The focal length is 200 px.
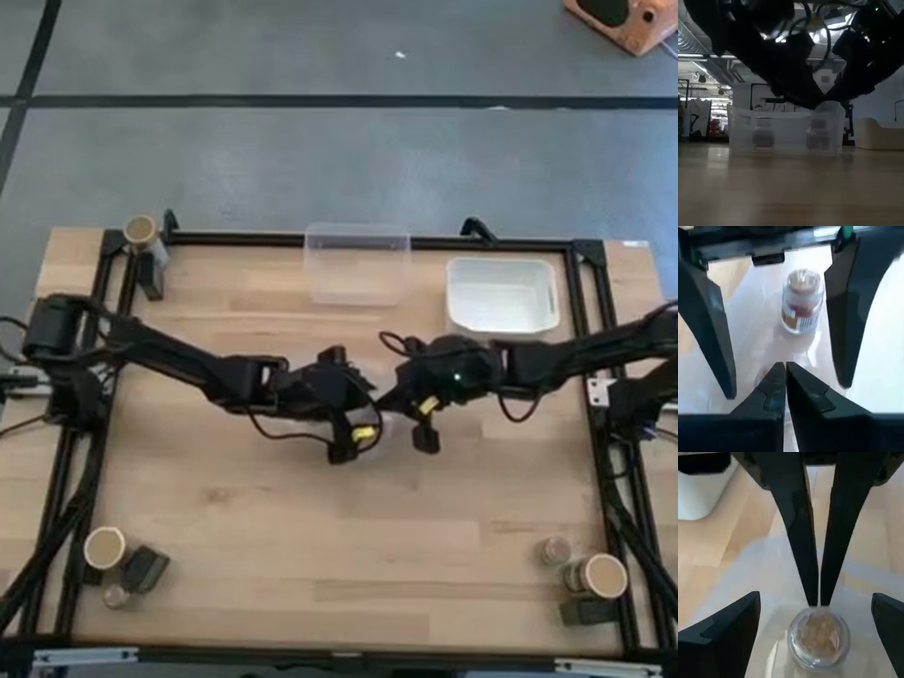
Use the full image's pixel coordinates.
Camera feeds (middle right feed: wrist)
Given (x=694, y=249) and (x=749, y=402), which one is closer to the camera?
(x=749, y=402)

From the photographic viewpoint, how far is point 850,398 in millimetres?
196

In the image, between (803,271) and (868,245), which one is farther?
(803,271)

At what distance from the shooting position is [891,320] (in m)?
0.251

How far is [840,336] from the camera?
112 mm

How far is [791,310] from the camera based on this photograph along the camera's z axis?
199mm

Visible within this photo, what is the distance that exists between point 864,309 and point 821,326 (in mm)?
138

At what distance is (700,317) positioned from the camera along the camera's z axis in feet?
0.308

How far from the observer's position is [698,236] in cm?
9.7

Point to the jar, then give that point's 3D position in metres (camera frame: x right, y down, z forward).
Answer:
(803,300), at (0.010, -0.035, 0.188)

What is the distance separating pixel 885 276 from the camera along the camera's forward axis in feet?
0.968

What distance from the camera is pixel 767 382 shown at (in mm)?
79

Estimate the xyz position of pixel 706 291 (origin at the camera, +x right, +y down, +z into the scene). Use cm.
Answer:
(-4.3, -2.4, 9.9)

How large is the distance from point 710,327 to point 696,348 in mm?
137

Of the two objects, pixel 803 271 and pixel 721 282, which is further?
pixel 721 282

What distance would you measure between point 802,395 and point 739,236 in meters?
0.084

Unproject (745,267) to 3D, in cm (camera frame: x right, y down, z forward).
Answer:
(-6.8, -10.7, 29.6)

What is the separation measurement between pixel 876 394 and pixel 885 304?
0.392 feet
